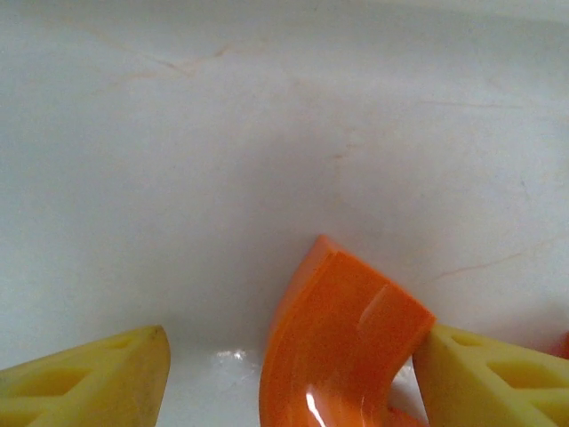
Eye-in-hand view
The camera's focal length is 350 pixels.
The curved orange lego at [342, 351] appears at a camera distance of 8.0 centimeters.
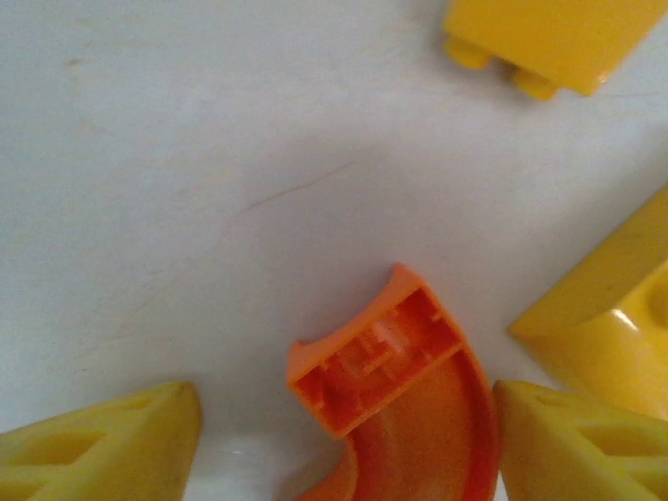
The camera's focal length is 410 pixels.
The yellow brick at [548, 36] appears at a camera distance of 7.1 centimeters.
